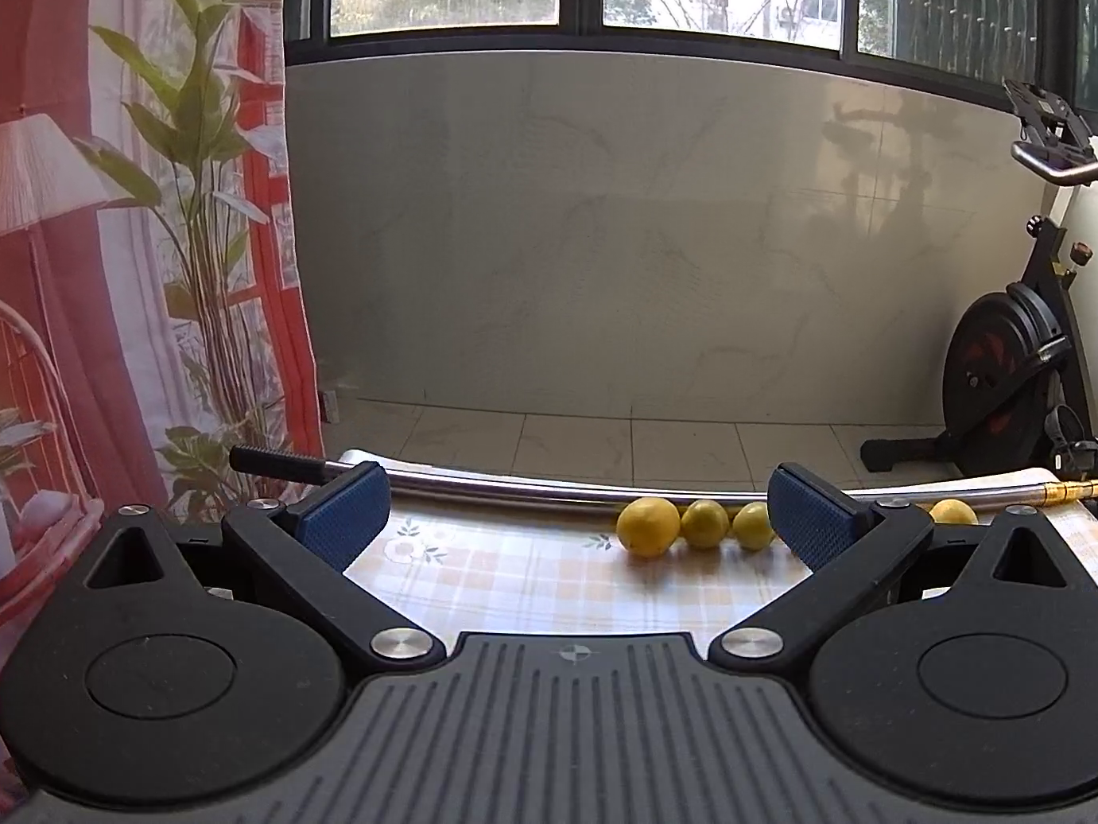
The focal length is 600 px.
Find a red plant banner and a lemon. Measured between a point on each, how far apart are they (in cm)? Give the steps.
Red plant banner: pixel (130, 333), depth ≈ 61.1 cm
Lemon: pixel (647, 527), depth ≈ 50.6 cm
Difference in the image plane ≈ 65.9 cm
Depth difference = 61.1 − 50.6 = 10.5 cm
Total distance = √(difference in the image plane² + depth difference²) = √(65.9² + 10.5²) = 66.7 cm
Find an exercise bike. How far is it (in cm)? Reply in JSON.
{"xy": [1014, 380], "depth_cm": 108.5}
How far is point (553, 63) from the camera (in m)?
1.329
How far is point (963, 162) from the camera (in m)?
1.321
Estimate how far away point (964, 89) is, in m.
1.296
